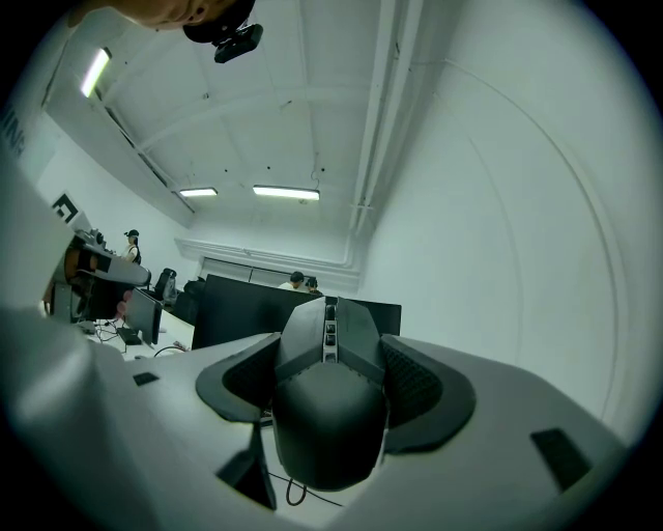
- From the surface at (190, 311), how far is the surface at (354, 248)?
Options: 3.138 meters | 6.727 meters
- 3.138 meters
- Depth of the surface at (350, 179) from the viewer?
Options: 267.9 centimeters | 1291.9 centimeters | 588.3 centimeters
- 267.9 centimeters
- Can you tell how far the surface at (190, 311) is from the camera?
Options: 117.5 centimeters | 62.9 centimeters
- 117.5 centimeters
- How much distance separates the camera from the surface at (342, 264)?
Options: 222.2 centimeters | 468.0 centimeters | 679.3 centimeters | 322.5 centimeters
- 322.5 centimeters
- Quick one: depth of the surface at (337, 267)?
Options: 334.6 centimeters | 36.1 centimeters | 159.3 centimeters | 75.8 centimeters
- 334.6 centimeters
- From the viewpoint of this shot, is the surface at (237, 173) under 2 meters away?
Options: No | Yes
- No
